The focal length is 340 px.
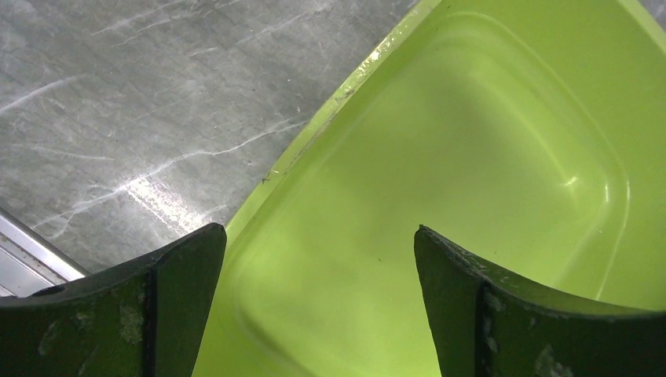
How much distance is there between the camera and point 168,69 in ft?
0.771

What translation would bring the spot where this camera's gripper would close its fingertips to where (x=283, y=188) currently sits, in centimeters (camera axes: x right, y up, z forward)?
(-3.1, 1.9, 10.7)

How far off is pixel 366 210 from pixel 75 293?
0.215 m

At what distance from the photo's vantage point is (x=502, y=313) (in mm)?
72

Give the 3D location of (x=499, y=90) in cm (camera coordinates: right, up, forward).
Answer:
(13.6, 8.1, 27.4)

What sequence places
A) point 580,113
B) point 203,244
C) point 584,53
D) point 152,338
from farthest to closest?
point 580,113 → point 584,53 → point 203,244 → point 152,338

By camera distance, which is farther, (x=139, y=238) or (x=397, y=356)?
(x=397, y=356)

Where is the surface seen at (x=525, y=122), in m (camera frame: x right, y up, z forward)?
(0.161, 0.057, 0.281)

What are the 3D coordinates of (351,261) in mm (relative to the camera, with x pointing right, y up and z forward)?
(16, -58, 276)

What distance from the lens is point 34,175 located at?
0.759 ft

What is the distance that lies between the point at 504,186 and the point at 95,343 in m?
0.295

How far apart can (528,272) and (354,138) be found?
0.200 metres

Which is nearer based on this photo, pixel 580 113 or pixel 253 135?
pixel 253 135

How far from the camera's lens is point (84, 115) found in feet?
0.757

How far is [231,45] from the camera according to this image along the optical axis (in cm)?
23.9

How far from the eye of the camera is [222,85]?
0.794ft

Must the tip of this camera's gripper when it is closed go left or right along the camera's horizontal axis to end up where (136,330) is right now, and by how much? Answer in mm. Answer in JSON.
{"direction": "left", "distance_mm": 42}

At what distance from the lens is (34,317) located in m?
0.055

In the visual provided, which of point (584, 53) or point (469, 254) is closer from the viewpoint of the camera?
point (469, 254)

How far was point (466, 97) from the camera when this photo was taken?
27.1 cm

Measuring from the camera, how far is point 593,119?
10.81 inches

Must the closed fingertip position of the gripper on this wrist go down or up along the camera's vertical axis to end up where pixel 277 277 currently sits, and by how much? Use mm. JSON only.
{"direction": "down", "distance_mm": 51}

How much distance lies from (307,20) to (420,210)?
0.557ft

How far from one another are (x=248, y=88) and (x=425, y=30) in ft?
0.449

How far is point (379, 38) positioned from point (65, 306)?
251mm

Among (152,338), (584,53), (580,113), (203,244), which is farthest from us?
(580,113)

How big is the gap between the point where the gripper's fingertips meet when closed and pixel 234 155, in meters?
0.128
